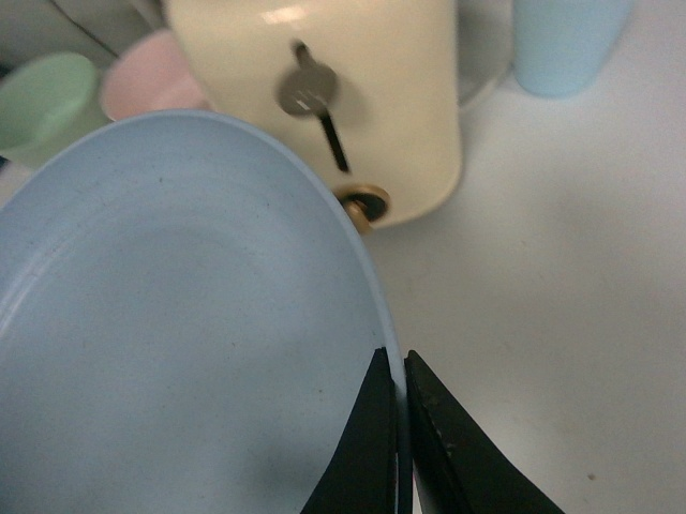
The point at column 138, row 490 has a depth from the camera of 135 millimeters.
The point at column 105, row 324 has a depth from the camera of 163 millimeters.
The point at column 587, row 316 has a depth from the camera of 238 millimeters.
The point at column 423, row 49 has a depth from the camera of 180 millimeters.
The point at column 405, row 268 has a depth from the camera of 274 millimeters.
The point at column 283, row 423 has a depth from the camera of 122 millimeters.
